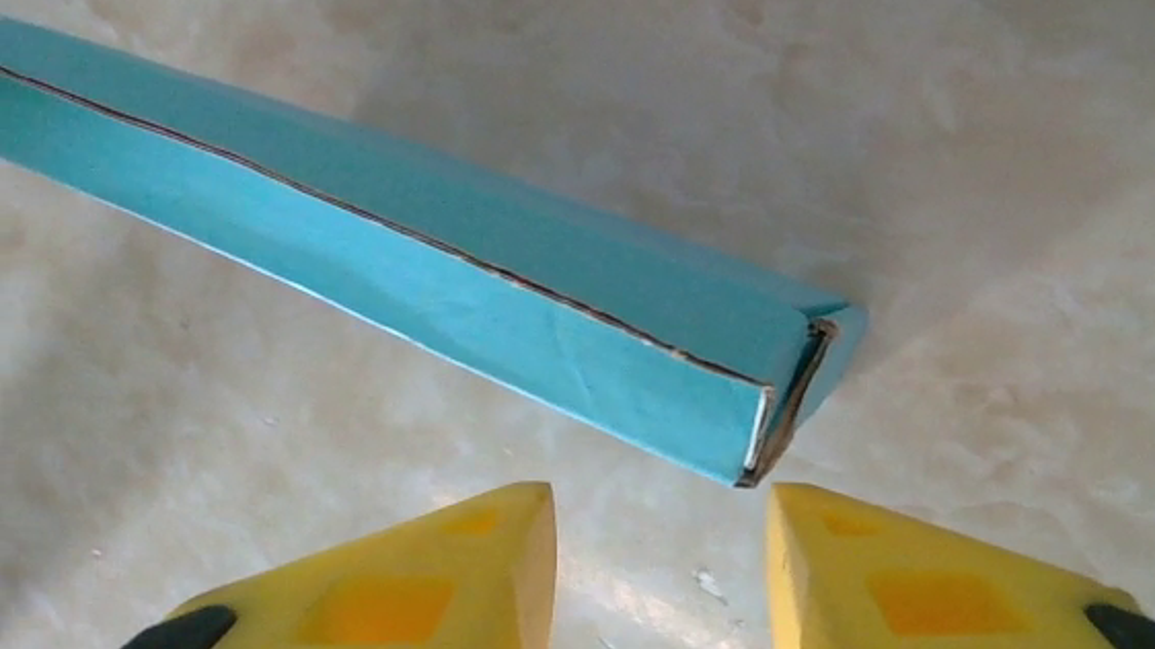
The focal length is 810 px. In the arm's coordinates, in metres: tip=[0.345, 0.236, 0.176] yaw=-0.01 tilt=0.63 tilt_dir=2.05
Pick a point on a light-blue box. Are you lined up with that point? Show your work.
Light-blue box: at (689, 352)
Where the gripper would land if lowered vertically: (729, 465)
Error right in the picture ~ -0.005 m
Error up in the picture ~ 0.018 m
Picture right, in the arm's axes = (cos(yaw), sin(yaw)) = (cos(-0.01), sin(-0.01)) = (1.000, -0.010)
Picture up, in the arm's axes = (-sin(yaw), cos(yaw)) = (0.010, 1.000)
Move = error right * picture right + error up * picture up = -0.005 * (1.000, -0.010) + 0.018 * (0.010, 1.000) = (-0.005, 0.018) m
New position = tip + move = (0.345, 0.236) + (-0.005, 0.018) = (0.340, 0.254) m
Length of the move = sqrt((-0.005)**2 + 0.018**2) = 0.019 m
Lined up (within 0.02 m)? 0.019 < 0.02, so yes
